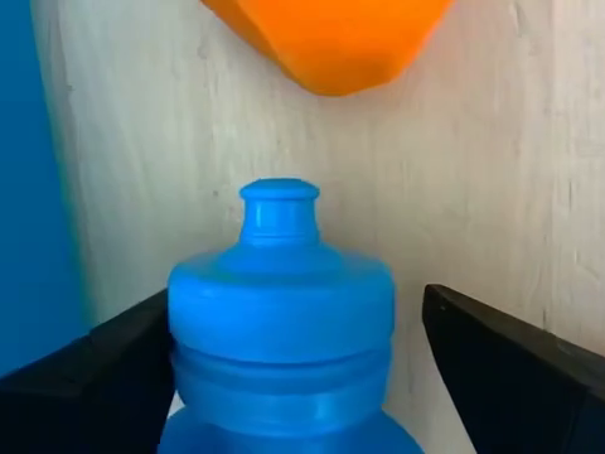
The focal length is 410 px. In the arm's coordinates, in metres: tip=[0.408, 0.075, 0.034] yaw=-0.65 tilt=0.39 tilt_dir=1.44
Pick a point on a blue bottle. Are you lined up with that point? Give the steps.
Blue bottle: pixel (279, 341)
Where the gripper would land: (302, 302)
Error right in the image: about 0.001 m
Error up in the image: about -0.001 m
Image right, in the arm's axes = (cos(yaw), sin(yaw)) = (cos(-0.65), sin(-0.65)) = (0.796, -0.605)
Image up, in the arm's axes = (-sin(yaw), cos(yaw)) = (0.605, 0.796)
Move = error right * image right + error up * image up = 0.001 * (0.796, -0.605) + (-0.001) * (0.605, 0.796) = (0.000, -0.001) m
New position = tip + move = (0.408, 0.075) + (0.000, -0.001) = (0.408, 0.074) m
Length of the move = sqrt(0.000^2 + (-0.001)^2) = 0.001 m
Lined up (within 0.02 m)? 0.001 < 0.02, so yes
